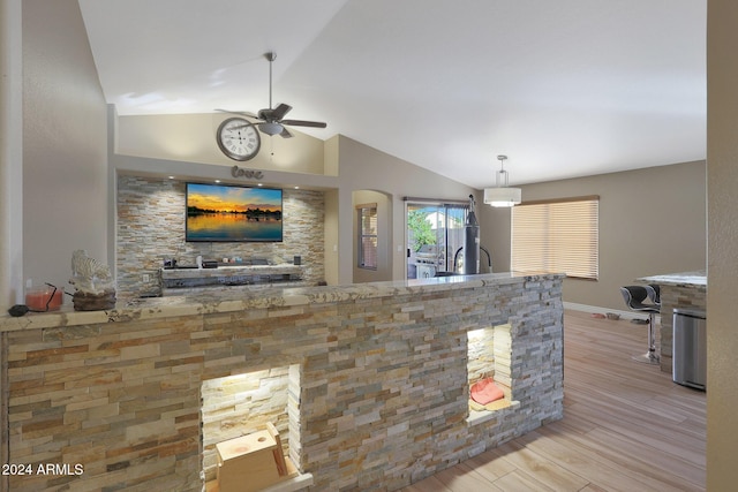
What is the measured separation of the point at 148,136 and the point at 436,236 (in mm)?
6002

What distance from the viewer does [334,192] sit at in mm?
7027

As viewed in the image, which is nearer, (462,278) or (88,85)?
(462,278)

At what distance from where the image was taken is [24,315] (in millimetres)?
1295

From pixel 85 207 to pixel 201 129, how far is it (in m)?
3.47

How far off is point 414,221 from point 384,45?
16.9ft

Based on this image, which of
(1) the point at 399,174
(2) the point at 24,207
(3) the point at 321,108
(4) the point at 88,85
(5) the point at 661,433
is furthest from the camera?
(1) the point at 399,174

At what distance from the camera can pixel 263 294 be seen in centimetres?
181

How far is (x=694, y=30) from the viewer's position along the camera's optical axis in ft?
9.57

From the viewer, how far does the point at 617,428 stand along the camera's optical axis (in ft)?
9.25

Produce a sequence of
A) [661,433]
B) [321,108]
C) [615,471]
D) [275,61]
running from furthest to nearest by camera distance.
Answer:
[321,108], [275,61], [661,433], [615,471]

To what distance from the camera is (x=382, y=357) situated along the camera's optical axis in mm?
2076

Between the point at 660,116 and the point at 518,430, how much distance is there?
165 inches

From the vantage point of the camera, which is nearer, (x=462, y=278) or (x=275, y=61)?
(x=462, y=278)

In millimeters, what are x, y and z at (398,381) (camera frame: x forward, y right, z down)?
(2139, 173, 800)

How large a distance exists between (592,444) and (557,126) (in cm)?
408

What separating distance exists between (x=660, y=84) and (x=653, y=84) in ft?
0.19

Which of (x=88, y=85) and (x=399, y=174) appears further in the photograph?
(x=399, y=174)

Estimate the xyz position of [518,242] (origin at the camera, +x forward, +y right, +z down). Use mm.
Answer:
(8172, 3356, -78)

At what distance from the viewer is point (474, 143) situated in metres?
6.18

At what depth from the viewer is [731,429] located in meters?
1.16

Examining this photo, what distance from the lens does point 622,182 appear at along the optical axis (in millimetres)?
6449

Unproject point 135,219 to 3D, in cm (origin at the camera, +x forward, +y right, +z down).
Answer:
(583, -374, -43)
